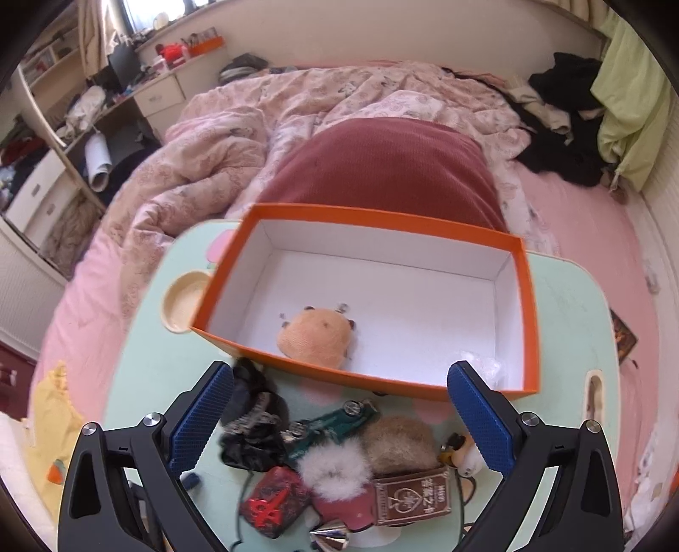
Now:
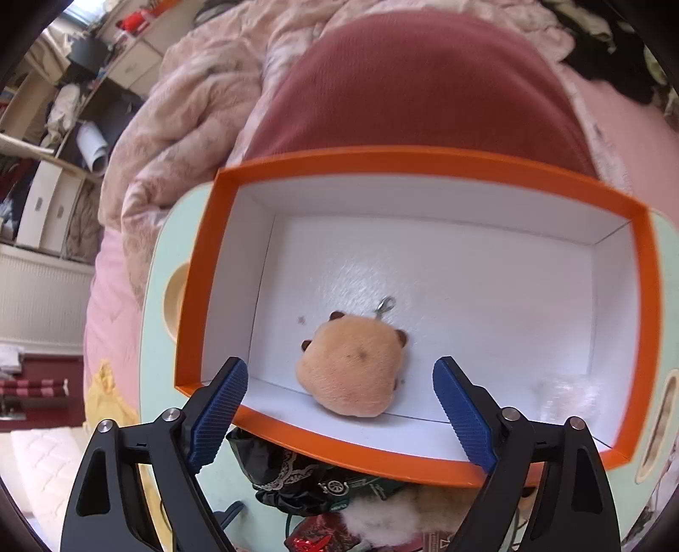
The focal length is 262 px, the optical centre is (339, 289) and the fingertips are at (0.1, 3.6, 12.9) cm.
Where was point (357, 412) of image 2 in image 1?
[319, 362]
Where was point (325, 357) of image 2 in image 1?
[300, 324]
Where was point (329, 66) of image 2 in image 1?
[327, 154]
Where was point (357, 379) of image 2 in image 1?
[320, 336]
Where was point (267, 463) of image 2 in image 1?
[243, 403]
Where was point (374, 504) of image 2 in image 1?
[328, 448]
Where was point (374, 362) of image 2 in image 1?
[333, 329]
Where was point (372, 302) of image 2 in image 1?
[333, 305]
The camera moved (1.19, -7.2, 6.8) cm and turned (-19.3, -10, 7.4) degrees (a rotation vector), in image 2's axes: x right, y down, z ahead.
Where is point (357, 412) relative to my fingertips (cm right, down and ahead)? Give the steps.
In image 1: (319, 362)
Lens distortion: small
Without the rotation = (319, 362) rotated by (19.3, 10, -7.4) degrees = (369, 271)
Parallax in y = 271 - 412 = -141 px
Pixels from centre = 271 - 289 = -18 px
Depth = (focal length * move down - pixels from centre * move ahead) / parallax = (262 * (-7.2) - (-18) * 6.8) / (-141) = (-1886.4 - (-122.4)) / (-141) = -1764 / (-141) = 12.5 cm
Right of the camera: about 0.9 cm
Down from the camera: about 6.3 cm
From the fingertips = (right, down, depth) - fingertips = (0.9, 6.3, 12.5) - (0.1, 3.6, 12.9) = (0.8, 2.7, -0.4) cm
Would closing now pinch that exact spot? no
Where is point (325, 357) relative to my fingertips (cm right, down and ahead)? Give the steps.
In image 1: (300, 324)
Lens distortion: small
Without the rotation = (300, 324) rotated by (19.3, 10, -7.4) degrees = (345, 237)
Parallax in y = 237 - 357 = -120 px
Pixels from centre = 237 - 289 = -52 px
Depth = (focal length * move down - pixels from centre * move ahead) / parallax = (262 * (-7.2) - (-52) * 6.8) / (-120) = (-1886.4 - (-353.6)) / (-120) = -1532.8 / (-120) = 12.8 cm
Right of the camera = (x - centre x) * depth / focal length = (325 - 339) * 12.8 / 262 = -0.7 cm
Down from the camera = (y - centre y) * depth / focal length = (357 - 289) * 12.8 / 262 = 3.3 cm
From the fingertips = (right, down, depth) - fingertips = (-0.7, 3.3, 12.8) - (0.1, 3.6, 12.9) = (-0.8, -0.3, -0.1) cm
Would closing now pinch that exact spot? yes
